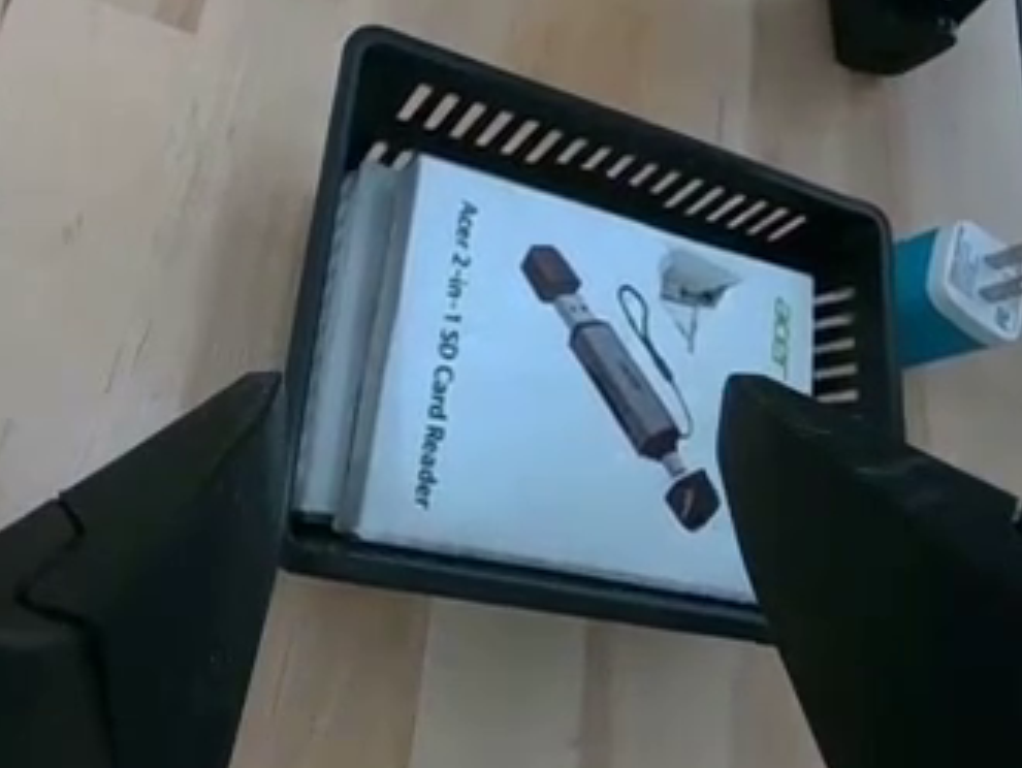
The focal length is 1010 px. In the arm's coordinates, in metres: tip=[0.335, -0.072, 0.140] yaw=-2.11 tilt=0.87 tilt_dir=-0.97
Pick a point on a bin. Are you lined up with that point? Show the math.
Bin: at (648, 165)
Where the gripper would land if lowered straight down: (205, 548)
Gap right in the picture ≈ 0.087 m
Gap up in the picture ≈ 0.088 m
Picture right, in the arm's axes = (cos(yaw), sin(yaw)) = (cos(-2.11), sin(-2.11)) = (-0.513, -0.858)
Picture up, in the arm's axes = (-sin(yaw), cos(yaw)) = (0.858, -0.513)
Move = gap right × picture right + gap up × picture up = 0.087 × (-0.513, -0.858) + 0.088 × (0.858, -0.513) = (0.031, -0.120) m
New position = tip + move = (0.335, -0.072) + (0.031, -0.120) = (0.366, -0.192) m
Distance to move = √(0.031² + (-0.120)²) = 0.124 m
Lined up (within 0.02 m)? 0.124 ≥ 0.02, so no
